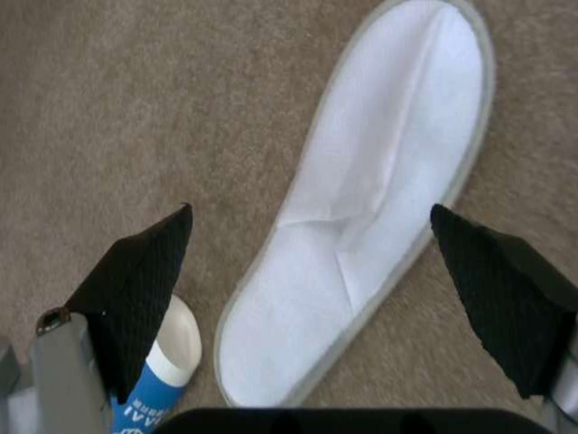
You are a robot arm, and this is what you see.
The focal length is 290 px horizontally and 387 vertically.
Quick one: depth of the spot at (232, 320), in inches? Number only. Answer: 10.2
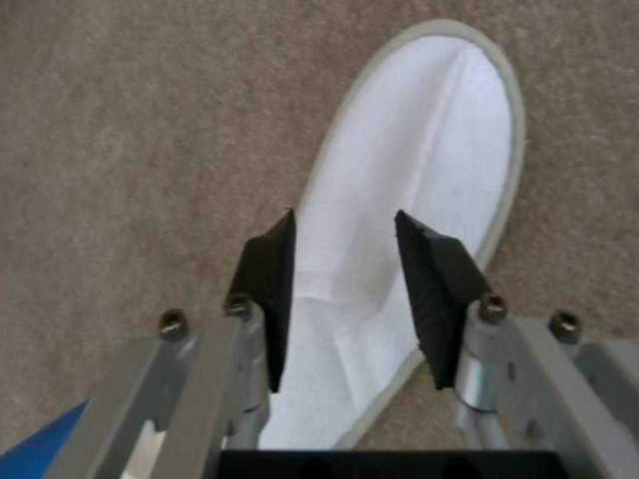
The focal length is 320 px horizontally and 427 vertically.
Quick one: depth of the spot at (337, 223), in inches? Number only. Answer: 8.4
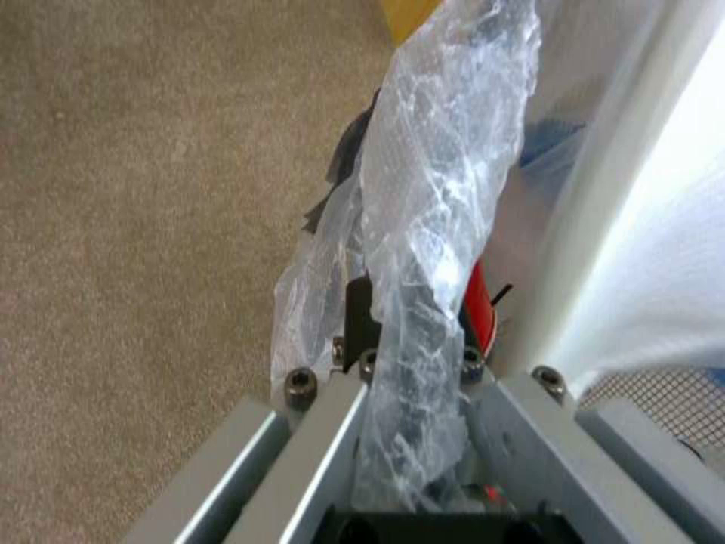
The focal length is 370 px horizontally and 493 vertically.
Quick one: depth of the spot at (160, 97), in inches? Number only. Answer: 18.6
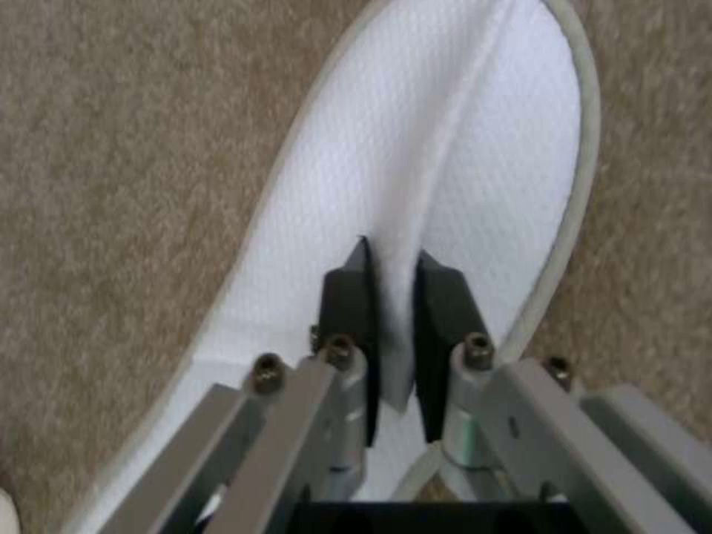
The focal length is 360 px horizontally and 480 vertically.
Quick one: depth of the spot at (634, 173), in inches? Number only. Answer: 5.7
